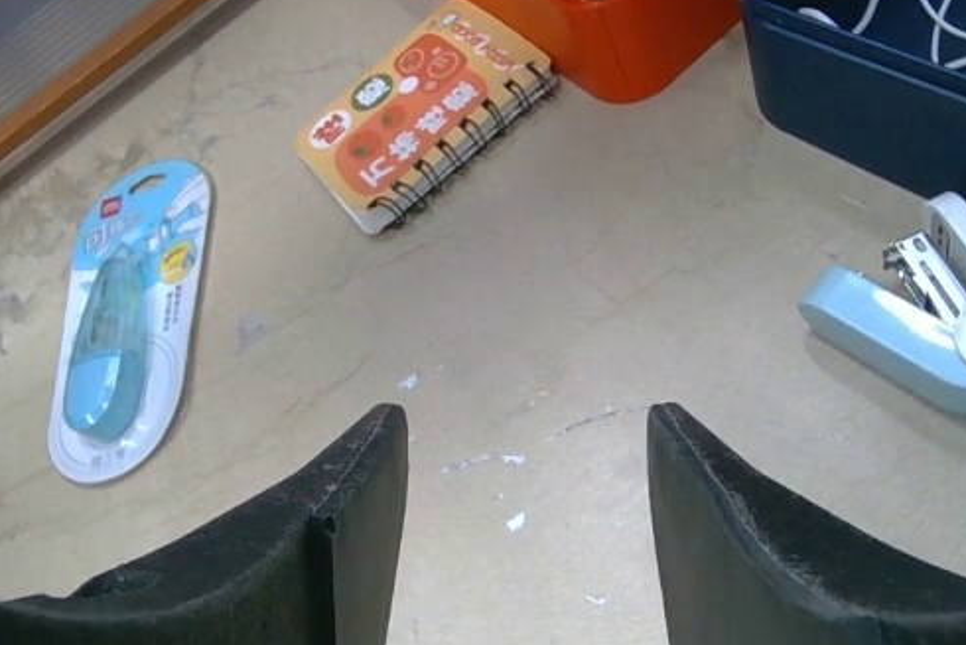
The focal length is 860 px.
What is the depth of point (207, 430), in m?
0.344
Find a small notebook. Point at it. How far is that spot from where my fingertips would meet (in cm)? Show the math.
Where the fingertips would meet: at (525, 419), depth ≈ 15.0 cm
Small notebook: at (464, 79), depth ≈ 36.8 cm
Ahead = object depth - fingertip depth = 36.8 - 15.0 = 21.8 cm
Right of the fingertips ≈ -2.9 cm
Down from the fingertips ≈ -12.3 cm
Straight-line distance = sqrt(ahead^2 + right^2 + down^2) = sqrt(21.8^2 + (-2.9)^2 + (-12.3)^2) = 25.2 cm
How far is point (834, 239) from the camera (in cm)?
28.9
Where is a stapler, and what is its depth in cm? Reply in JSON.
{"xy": [963, 342], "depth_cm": 23.2}
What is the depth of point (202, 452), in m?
0.340
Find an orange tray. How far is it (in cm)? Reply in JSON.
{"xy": [625, 12], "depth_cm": 30.8}
